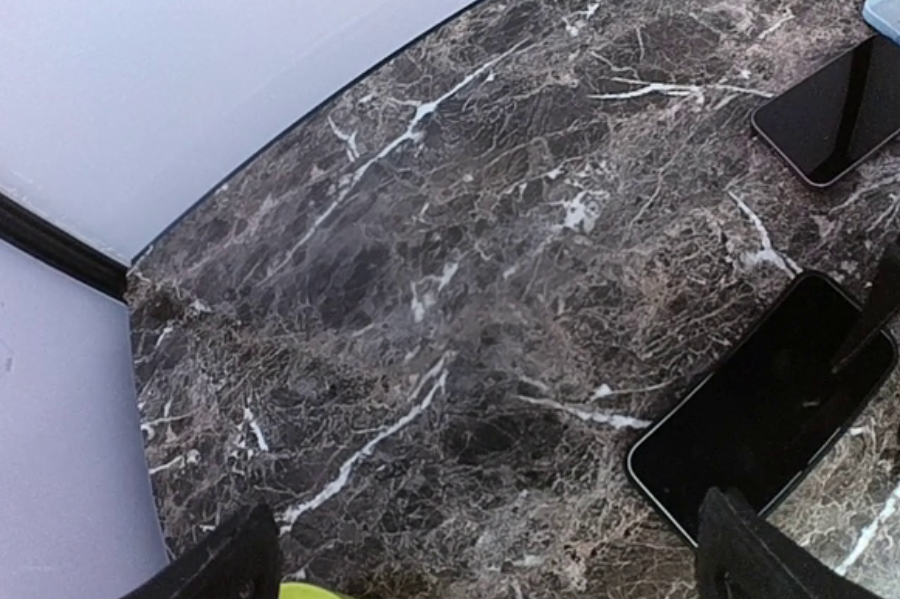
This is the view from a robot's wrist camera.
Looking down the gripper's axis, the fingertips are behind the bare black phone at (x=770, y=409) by twelve centimetres.
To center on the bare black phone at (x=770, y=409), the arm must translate right.
